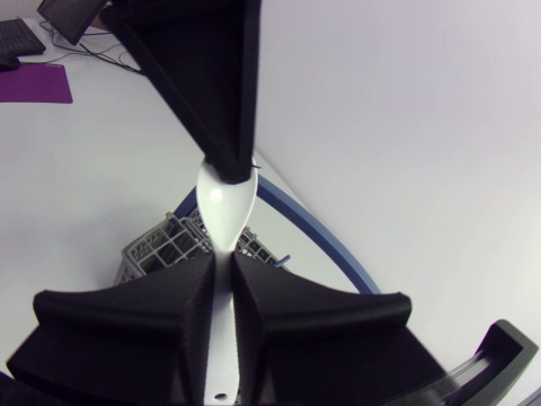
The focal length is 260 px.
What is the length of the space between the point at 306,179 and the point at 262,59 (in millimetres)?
445

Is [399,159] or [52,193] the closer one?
[52,193]

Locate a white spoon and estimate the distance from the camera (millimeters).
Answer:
[222, 209], 108 millimeters

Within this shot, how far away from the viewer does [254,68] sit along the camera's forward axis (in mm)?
81

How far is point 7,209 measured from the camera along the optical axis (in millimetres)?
198

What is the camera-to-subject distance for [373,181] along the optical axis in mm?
673

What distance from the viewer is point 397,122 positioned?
612 millimetres

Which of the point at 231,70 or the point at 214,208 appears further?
the point at 214,208

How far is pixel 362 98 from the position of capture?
2.136ft

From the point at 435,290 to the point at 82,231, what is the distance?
2.708ft

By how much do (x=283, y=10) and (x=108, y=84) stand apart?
0.635 meters

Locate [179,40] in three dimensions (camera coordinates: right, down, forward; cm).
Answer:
(-3.0, -5.8, 7.3)

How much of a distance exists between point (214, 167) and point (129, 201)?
0.331 meters

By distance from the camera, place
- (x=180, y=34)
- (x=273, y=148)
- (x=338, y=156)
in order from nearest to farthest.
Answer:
(x=180, y=34) → (x=338, y=156) → (x=273, y=148)

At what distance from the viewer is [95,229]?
28.9 centimetres

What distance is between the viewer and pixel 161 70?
73 mm

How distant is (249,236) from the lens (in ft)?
0.979

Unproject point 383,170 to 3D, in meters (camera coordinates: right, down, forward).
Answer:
(0.314, -0.083, 0.654)
